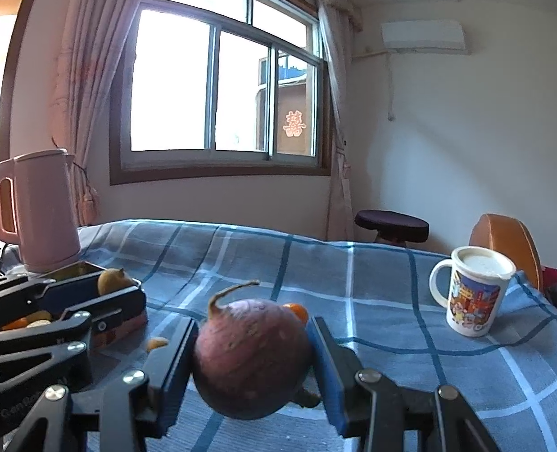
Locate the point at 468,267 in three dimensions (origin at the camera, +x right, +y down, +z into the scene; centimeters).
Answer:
(23.2, 4.3, 27.4)

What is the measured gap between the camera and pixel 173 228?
0.493m

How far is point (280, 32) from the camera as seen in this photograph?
75.44 inches

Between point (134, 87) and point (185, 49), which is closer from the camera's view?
point (134, 87)

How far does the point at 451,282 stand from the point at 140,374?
0.369 meters

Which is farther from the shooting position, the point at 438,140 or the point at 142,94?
the point at 438,140

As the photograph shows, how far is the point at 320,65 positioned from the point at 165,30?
1.458 metres

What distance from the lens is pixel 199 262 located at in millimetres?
434

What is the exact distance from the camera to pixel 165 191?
1.333m

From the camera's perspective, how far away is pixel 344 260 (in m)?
0.419

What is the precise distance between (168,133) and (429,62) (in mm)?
2288

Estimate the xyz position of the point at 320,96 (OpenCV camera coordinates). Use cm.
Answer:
(40.1, -117.2, 227.9)

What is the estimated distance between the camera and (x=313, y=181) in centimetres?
232.1

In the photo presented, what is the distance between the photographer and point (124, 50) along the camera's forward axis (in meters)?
0.970

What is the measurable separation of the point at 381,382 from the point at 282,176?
1982mm

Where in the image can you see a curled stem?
(212, 304)

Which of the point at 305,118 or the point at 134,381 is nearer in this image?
the point at 134,381

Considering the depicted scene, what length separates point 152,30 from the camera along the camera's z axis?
3.677 ft
